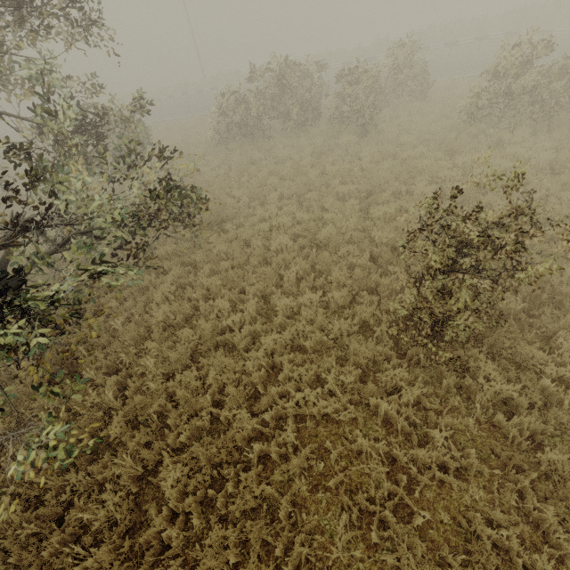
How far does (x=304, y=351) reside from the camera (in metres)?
5.91

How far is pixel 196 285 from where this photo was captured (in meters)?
7.69

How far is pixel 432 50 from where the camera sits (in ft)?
82.7

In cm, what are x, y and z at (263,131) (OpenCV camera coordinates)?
(-123, -868, 1609)

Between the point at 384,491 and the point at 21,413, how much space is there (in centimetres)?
656

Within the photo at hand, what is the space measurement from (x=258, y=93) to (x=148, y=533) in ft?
54.9

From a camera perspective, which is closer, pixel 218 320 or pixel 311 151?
pixel 218 320

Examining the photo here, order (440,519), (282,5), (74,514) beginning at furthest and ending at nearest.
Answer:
(282,5)
(74,514)
(440,519)

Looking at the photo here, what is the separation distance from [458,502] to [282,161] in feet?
41.8

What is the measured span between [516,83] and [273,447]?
1382 centimetres

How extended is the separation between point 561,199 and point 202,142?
681 inches

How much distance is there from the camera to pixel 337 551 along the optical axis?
11.6ft

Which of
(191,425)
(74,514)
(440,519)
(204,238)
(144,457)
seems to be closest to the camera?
(440,519)

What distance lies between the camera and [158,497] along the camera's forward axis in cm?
449

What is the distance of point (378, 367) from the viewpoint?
5.34m

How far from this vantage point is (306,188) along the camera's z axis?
34.6 ft

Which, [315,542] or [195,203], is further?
[195,203]

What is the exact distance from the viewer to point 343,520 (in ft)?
12.0

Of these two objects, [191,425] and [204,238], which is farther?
[204,238]

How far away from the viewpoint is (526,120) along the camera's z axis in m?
10.4

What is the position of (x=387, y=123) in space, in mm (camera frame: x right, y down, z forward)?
(5028, -7901, 13930)

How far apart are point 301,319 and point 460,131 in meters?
11.0
